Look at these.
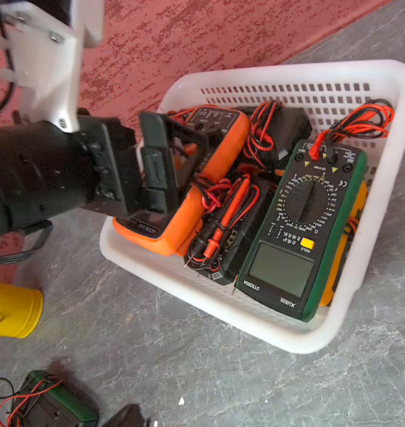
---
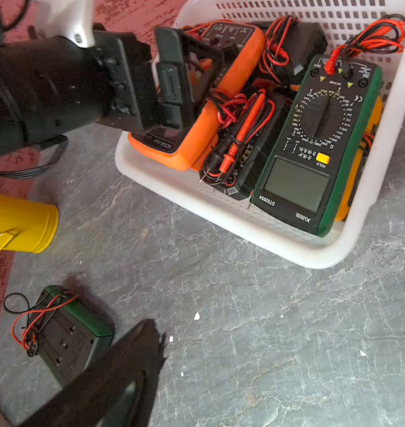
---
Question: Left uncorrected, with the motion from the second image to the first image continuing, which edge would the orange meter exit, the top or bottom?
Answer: bottom

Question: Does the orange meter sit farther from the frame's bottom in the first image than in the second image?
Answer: no

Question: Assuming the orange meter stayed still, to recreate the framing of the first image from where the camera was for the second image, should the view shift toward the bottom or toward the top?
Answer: toward the top

